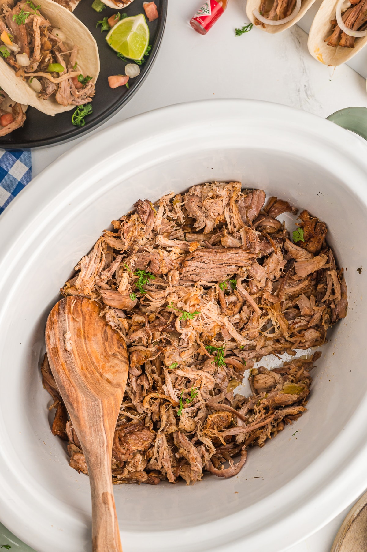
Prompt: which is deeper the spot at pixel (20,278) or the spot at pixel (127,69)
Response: the spot at pixel (127,69)

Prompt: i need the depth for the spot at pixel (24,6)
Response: 471 mm

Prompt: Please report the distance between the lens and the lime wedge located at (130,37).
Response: 473 mm

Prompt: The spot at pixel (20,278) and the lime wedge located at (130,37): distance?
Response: 262 mm

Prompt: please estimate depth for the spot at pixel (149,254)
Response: 466 mm

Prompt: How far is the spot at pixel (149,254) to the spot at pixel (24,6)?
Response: 274 mm

